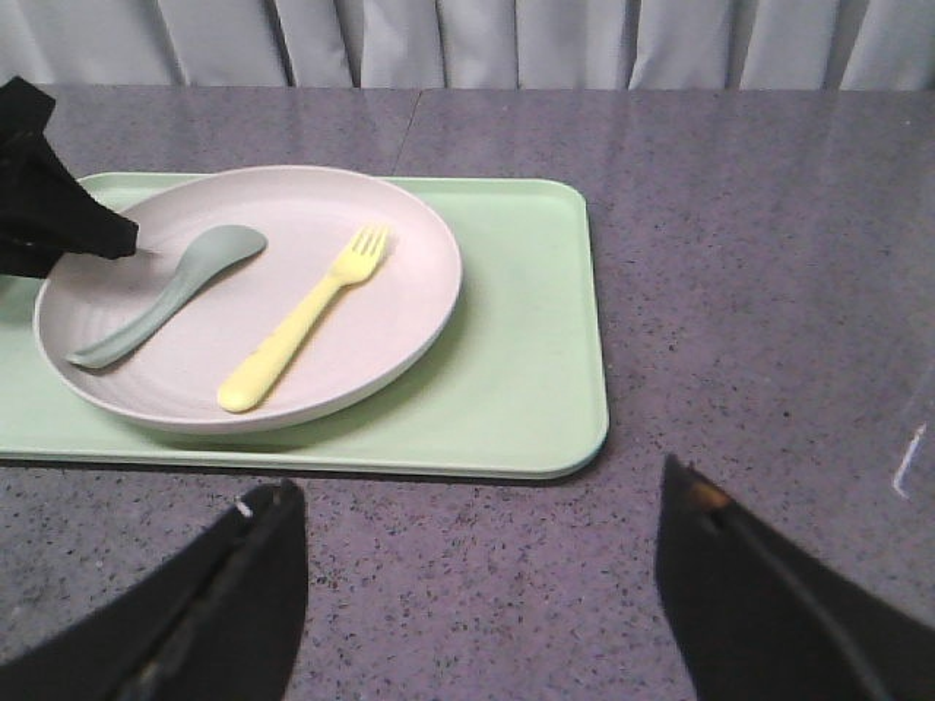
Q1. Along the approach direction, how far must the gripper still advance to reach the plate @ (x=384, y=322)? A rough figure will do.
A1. 0.29 m

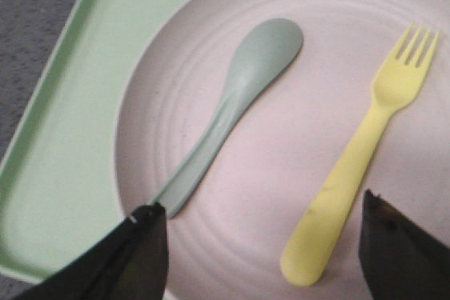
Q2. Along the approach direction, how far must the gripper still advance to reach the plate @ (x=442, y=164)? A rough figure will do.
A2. 0.10 m

